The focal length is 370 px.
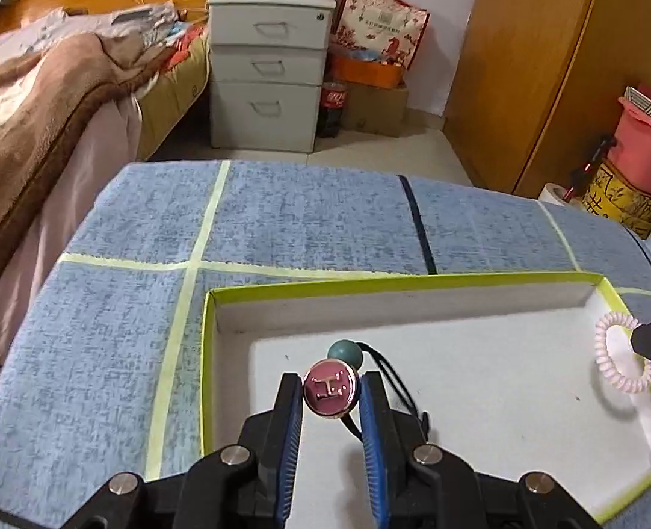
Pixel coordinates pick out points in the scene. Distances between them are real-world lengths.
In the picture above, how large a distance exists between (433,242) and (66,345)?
0.252 meters

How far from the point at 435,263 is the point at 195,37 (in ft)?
4.030

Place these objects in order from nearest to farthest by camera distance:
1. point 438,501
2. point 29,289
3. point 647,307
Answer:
point 438,501, point 647,307, point 29,289

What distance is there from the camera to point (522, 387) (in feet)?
0.612

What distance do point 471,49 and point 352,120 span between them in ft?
2.030

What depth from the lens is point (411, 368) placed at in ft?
0.620

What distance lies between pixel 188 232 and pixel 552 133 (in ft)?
3.388

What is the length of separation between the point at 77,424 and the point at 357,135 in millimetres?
1524

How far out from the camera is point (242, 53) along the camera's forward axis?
3.416 ft

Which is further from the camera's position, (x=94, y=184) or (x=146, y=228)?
(x=94, y=184)

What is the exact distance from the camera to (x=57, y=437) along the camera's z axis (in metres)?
0.130

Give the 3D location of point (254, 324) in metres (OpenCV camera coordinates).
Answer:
(-0.037, 0.031, 0.188)

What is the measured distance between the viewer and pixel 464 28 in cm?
134.5

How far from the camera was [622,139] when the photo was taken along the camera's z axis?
0.763m

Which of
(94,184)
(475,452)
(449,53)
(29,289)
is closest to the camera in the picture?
(475,452)

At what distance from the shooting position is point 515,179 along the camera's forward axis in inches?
40.14

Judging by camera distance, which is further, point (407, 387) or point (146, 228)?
point (146, 228)

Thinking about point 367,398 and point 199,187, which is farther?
point 199,187

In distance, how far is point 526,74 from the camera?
911 mm

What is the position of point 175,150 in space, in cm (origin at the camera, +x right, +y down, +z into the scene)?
(-54.9, -42.7, 124.3)

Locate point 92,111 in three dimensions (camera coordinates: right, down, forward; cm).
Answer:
(-39.0, -26.5, 49.5)

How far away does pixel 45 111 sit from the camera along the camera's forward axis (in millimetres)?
453

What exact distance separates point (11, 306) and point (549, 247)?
1.902ft
